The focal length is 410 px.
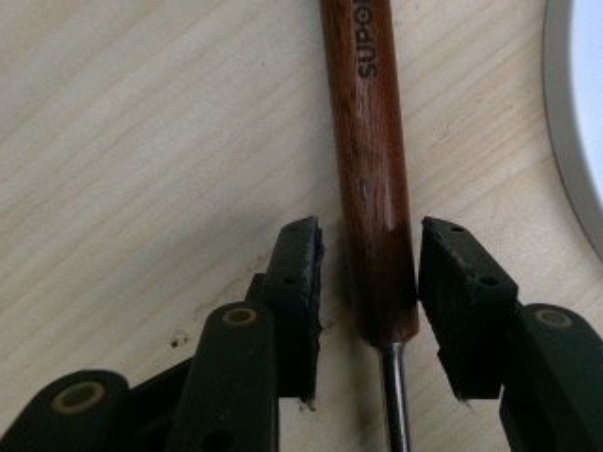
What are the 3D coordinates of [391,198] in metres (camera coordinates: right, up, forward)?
(0.020, 0.006, 0.088)

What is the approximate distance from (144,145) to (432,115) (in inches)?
3.27

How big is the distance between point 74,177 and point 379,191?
3.52 inches

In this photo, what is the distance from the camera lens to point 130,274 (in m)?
0.125

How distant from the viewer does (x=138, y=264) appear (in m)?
0.124

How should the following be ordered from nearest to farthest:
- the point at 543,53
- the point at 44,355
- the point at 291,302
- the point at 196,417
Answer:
the point at 196,417, the point at 291,302, the point at 543,53, the point at 44,355

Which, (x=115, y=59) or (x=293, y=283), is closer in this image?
(x=293, y=283)

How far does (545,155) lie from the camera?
0.113m

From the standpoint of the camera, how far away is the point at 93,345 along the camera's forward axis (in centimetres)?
12.8

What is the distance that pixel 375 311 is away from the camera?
0.091 m

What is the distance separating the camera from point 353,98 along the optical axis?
9.9 cm

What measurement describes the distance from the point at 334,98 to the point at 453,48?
0.039m

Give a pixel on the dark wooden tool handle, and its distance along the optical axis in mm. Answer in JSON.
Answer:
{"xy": [370, 177], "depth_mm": 93}

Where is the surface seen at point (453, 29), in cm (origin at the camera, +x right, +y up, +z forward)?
(4.3, 5.5, 11.1)

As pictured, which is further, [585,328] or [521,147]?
[521,147]

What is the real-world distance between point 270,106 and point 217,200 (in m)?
0.031

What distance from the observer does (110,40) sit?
0.118m

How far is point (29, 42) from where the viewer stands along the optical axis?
0.393ft
